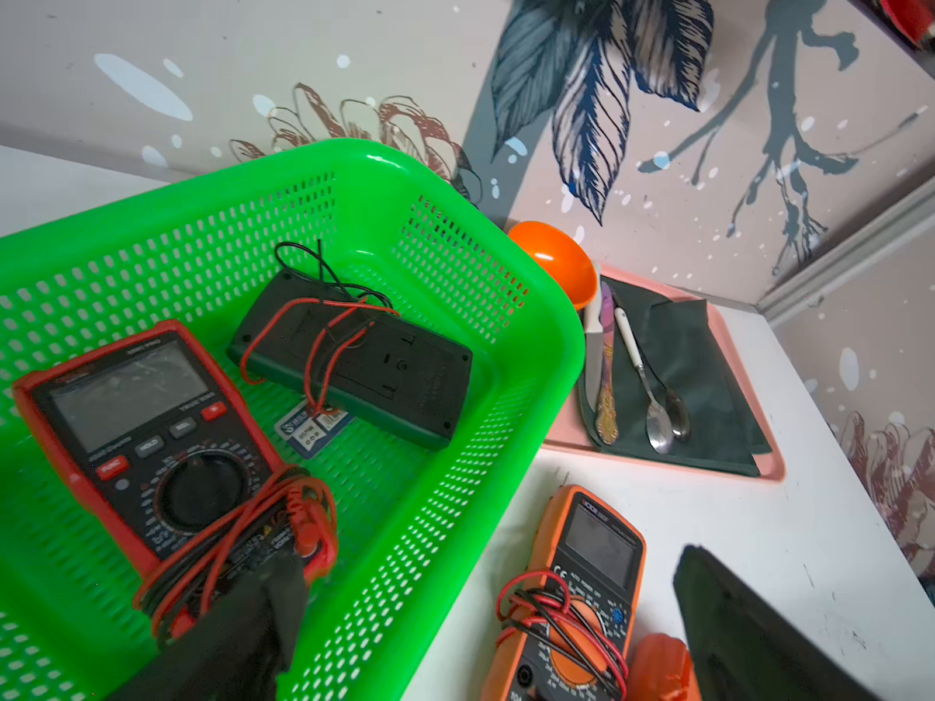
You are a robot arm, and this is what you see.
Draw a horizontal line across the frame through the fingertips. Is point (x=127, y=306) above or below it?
Above.
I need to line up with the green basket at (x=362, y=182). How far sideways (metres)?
0.113 metres to the left.
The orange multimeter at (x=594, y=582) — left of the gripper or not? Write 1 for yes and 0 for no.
0
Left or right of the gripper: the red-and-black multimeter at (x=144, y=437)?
Left.
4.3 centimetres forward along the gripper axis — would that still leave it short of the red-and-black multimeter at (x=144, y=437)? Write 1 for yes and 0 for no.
1
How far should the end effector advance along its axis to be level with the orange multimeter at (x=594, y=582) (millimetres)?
About 114 millimetres.
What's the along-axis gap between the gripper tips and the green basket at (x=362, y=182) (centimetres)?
About 30.3 centimetres.
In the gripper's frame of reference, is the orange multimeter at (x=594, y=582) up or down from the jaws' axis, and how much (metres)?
0.180 metres down.
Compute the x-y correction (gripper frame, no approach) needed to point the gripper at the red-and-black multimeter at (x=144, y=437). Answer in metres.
0.181 metres to the left and 0.046 metres down.
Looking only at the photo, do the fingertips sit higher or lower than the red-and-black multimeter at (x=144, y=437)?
Lower.
